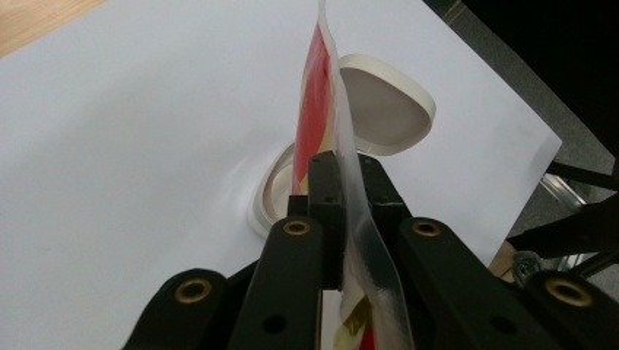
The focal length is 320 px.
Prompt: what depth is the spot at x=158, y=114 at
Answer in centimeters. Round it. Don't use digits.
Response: thirty-one centimetres

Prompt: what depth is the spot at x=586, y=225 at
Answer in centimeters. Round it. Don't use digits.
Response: forty-three centimetres

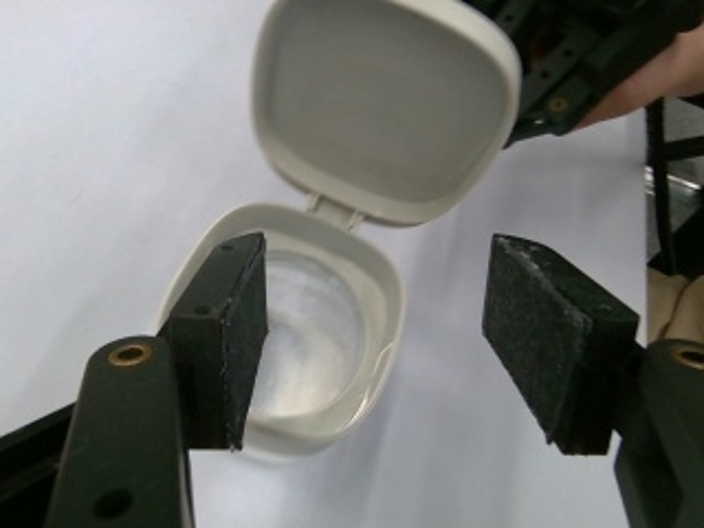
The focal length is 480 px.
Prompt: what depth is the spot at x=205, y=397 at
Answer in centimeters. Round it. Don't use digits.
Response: seven centimetres

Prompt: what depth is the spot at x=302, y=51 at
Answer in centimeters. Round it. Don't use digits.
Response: fourteen centimetres

